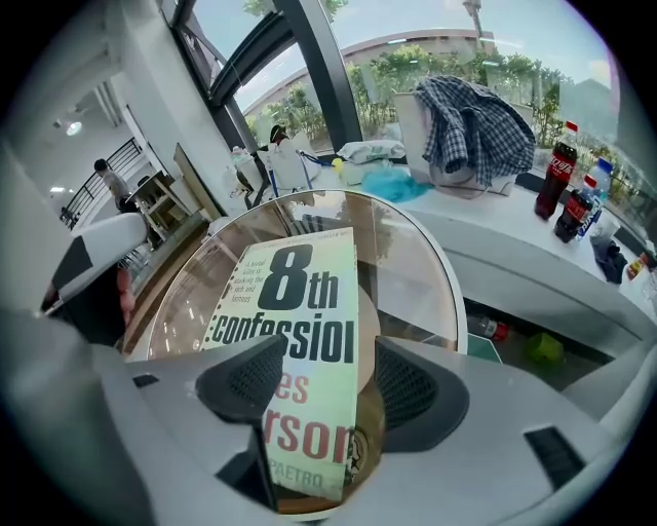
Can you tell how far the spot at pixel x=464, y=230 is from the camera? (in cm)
Around 26.6 centimetres

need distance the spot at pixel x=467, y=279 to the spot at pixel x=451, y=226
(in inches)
Around 7.6 inches

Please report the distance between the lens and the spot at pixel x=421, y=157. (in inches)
Around 12.1 inches

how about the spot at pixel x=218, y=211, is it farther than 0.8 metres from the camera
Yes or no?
Yes

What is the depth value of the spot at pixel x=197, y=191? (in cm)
Around 129.2 centimetres

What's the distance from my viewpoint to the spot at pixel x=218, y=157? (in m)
Around 0.843 metres

